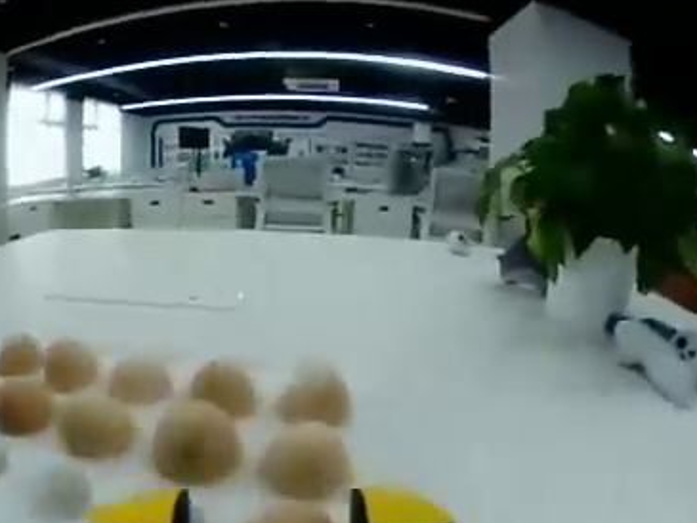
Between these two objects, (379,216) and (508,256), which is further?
(379,216)

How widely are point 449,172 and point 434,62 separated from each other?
2794 millimetres

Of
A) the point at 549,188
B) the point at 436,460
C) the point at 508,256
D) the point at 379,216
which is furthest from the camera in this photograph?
the point at 379,216

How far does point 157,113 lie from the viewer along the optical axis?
5.611 m

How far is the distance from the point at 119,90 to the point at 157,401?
6.674m

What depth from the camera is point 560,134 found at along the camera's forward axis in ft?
1.546

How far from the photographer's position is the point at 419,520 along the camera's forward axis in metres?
0.083

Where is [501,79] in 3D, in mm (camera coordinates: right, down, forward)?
(1524, -1748, 3383)

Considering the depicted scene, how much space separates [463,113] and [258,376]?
21.662 feet

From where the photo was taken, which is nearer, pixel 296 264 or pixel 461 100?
pixel 296 264

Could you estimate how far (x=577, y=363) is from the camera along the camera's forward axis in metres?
0.381

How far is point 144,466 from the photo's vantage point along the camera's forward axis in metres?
0.148

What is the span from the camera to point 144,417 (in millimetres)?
183

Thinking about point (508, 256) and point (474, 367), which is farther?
point (508, 256)

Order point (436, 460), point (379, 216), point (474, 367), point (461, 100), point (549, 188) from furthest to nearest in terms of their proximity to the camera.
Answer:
point (461, 100)
point (379, 216)
point (549, 188)
point (474, 367)
point (436, 460)

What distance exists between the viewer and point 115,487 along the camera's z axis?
0.132 metres

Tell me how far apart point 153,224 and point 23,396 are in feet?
9.034

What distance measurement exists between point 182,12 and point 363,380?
4.476 metres

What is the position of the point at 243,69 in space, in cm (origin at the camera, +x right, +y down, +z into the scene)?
(-143.1, -291.3, 537.6)

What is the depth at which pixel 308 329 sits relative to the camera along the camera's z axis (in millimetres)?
422

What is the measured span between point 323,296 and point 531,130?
9.939ft

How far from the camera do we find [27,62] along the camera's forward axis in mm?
3540

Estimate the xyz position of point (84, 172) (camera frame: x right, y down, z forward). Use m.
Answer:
(-3.956, -1.498, 5.113)
